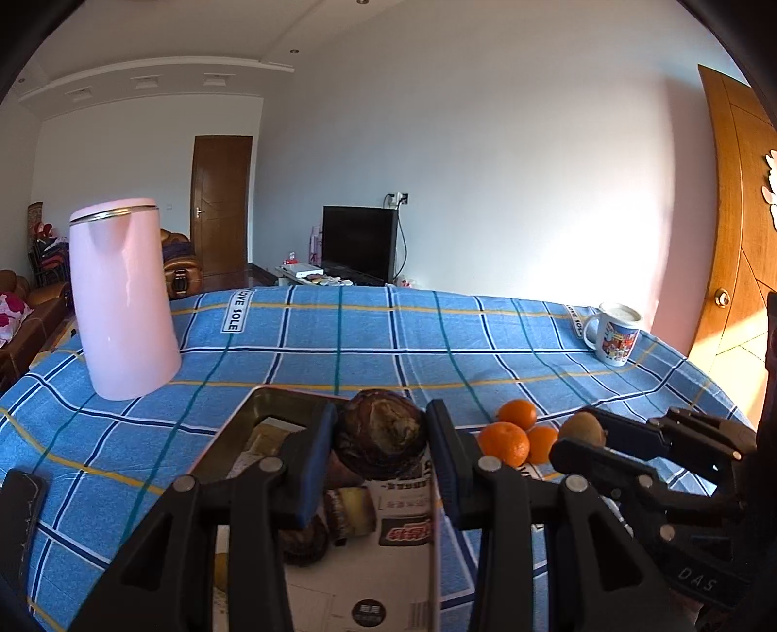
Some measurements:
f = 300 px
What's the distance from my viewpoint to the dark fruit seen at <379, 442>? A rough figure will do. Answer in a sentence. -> The range from the camera to the dark fruit seen at <379, 442> is 10 cm.
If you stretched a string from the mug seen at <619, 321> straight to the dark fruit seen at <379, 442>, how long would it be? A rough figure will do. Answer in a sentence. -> A string stretched from the mug seen at <619, 321> to the dark fruit seen at <379, 442> would measure 50 cm.
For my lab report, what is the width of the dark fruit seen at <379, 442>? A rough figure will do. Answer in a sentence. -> A gripper closing on the dark fruit seen at <379, 442> needs an opening of about 3 cm.
